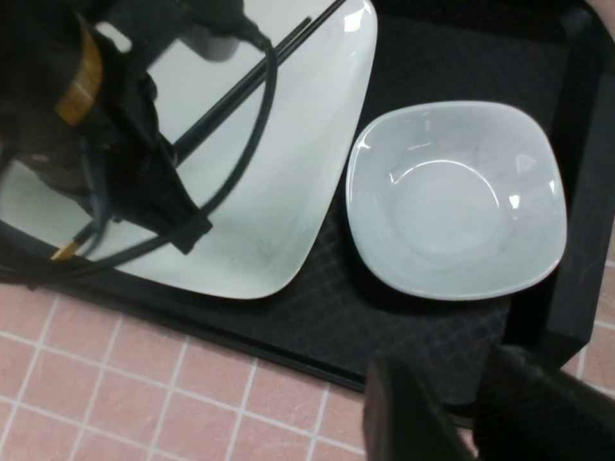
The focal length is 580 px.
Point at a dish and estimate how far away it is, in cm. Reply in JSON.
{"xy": [455, 198], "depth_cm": 39.2}
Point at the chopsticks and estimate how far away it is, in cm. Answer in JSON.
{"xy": [234, 96], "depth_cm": 42.1}
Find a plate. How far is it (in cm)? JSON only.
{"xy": [272, 211], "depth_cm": 39.9}
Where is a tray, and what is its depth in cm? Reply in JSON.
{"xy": [407, 58], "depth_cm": 42.3}
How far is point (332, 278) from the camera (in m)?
0.393
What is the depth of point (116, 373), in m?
0.399
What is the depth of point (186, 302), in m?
0.398
